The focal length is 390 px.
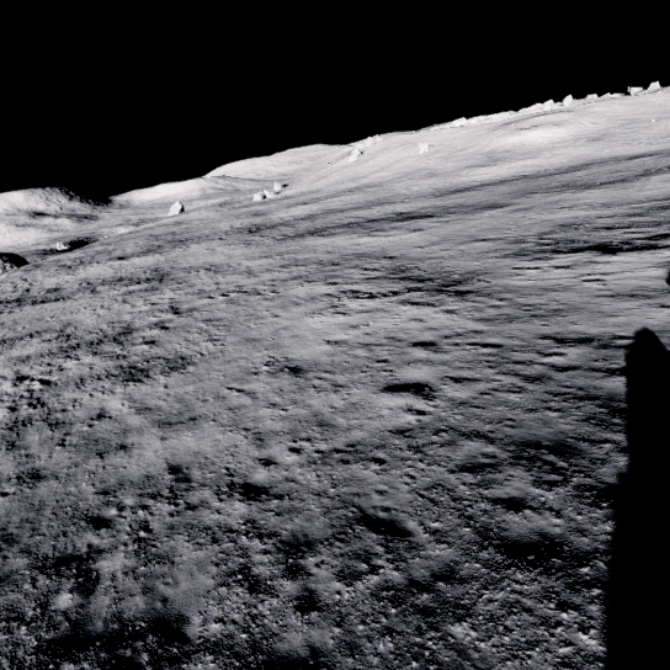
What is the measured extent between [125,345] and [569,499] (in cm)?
2097

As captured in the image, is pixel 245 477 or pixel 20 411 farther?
pixel 20 411

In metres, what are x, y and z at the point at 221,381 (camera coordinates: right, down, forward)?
(-4.46, 1.77, 15.31)

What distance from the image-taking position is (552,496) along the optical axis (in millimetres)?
7597

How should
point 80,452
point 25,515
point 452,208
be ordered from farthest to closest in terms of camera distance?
1. point 452,208
2. point 80,452
3. point 25,515

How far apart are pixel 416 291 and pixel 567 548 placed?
1514 cm

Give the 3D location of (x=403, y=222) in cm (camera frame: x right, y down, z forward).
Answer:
(690, -1156, 3992)

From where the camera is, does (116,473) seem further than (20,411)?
No

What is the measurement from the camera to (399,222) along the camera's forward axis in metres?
40.3

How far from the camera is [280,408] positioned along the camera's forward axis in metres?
12.7

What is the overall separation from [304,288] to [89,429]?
14.3 m

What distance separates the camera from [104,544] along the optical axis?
8862 millimetres

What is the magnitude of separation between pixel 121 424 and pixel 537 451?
1282cm

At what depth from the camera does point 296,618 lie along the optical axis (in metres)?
6.47

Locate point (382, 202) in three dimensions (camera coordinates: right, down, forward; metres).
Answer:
(7.00, -19.89, 58.32)

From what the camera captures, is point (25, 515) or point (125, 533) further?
point (25, 515)

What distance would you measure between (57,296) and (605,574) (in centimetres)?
4550

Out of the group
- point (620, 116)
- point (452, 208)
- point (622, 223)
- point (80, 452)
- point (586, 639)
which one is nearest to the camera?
point (586, 639)

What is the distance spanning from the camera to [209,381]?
15.5 meters

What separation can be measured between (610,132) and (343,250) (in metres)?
68.2

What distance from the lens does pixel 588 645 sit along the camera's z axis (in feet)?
17.3

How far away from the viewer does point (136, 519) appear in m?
9.42

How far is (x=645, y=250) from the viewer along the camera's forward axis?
64.8ft
